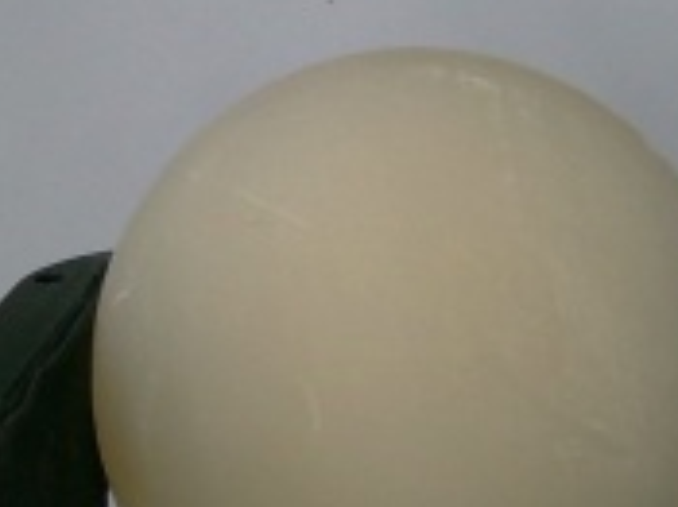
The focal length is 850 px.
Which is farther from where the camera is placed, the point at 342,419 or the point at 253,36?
the point at 253,36

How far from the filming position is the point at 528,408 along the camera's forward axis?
0.233ft

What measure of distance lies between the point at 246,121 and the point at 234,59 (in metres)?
0.10

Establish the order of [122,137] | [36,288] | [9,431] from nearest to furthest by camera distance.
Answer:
[9,431] < [36,288] < [122,137]

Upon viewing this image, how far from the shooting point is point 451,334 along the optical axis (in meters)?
0.07

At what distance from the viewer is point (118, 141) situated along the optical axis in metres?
0.17

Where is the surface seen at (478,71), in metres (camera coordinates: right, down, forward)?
(0.013, -0.017, 0.077)

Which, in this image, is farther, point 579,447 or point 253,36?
point 253,36

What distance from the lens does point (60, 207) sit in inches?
6.48

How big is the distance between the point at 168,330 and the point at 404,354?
21mm

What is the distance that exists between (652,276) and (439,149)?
2.2cm

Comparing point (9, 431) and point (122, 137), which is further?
point (122, 137)

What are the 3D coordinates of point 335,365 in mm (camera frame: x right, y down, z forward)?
(0, 9, 72)

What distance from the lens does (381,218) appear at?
72 mm

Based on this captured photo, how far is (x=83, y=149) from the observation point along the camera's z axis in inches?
6.60

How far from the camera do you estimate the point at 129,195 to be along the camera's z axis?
0.541 feet

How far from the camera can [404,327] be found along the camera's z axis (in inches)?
2.81

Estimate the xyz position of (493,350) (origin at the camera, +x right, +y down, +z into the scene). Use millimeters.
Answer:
(13, 8, 71)

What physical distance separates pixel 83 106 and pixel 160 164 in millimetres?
21

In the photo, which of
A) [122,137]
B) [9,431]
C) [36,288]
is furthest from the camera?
[122,137]

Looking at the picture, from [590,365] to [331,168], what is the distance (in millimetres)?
28

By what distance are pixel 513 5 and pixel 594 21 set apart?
0.02 meters

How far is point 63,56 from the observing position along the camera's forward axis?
173mm
